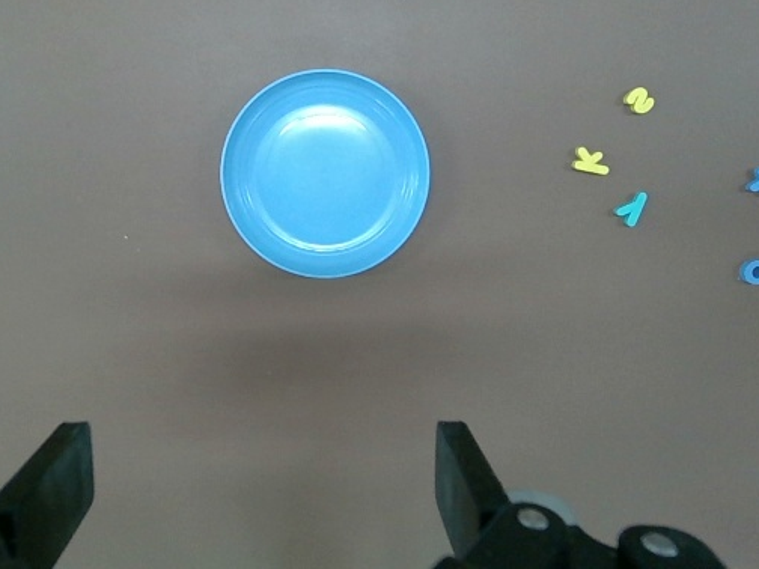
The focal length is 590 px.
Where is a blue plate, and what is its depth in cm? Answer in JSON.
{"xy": [326, 155], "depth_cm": 56.6}
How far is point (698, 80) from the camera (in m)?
0.549
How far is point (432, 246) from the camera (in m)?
0.580
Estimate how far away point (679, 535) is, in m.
0.097
